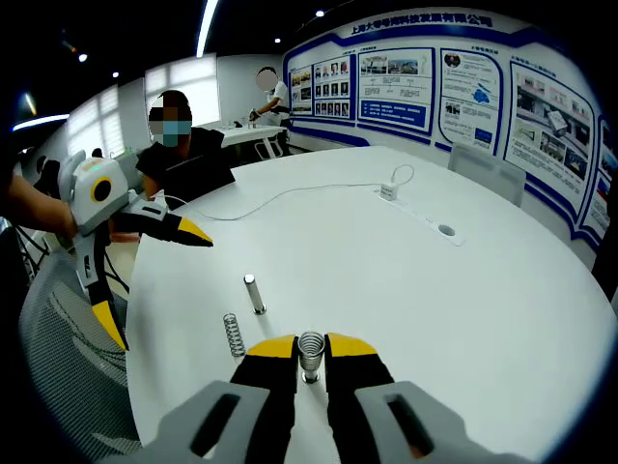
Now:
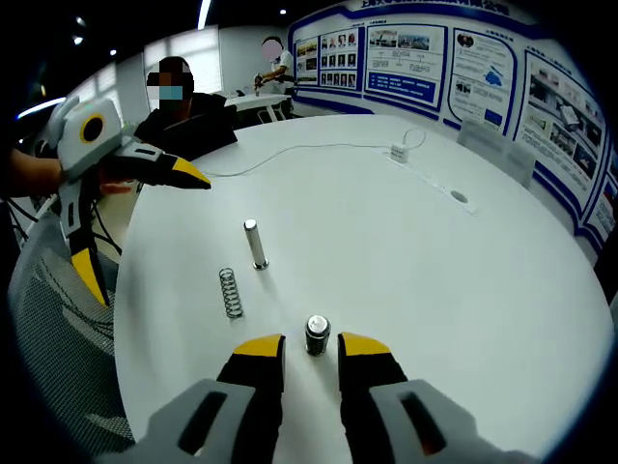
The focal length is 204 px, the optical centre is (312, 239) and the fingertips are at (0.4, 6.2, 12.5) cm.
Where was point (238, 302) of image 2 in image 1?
[241, 343]
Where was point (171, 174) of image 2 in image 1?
[176, 232]
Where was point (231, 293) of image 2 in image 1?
[234, 335]
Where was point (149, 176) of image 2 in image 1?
[156, 232]
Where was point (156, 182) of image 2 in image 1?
[163, 238]
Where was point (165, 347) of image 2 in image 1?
[176, 378]
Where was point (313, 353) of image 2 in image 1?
[309, 381]
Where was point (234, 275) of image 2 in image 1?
[236, 320]
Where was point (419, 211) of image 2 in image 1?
[406, 250]
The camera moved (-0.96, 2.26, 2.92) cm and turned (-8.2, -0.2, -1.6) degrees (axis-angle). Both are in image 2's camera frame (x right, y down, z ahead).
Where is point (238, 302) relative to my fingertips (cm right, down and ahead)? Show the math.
Same point in image 1: (241, 343)
Lens distortion: too large to triangulate
Depth: about 17.1 cm
Right of the camera: about -6.7 cm
Down from the camera: about 5.7 cm
From the fingertips = (right, down, depth) - fingertips = (-6.7, 5.7, 17.1) - (0.4, 6.2, 12.5) = (-7.1, -0.5, 4.6) cm
Between the fingers? no
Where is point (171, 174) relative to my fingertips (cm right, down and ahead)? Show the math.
Same point in image 1: (176, 232)
Lens distortion: too large to triangulate
Depth: about 16.2 cm
Right of the camera: about -14.3 cm
Down from the camera: about -6.6 cm
From the fingertips = (right, down, depth) - fingertips = (-14.3, -6.6, 16.2) - (0.4, 6.2, 12.5) = (-14.7, -12.8, 3.7) cm
Between the fingers? no
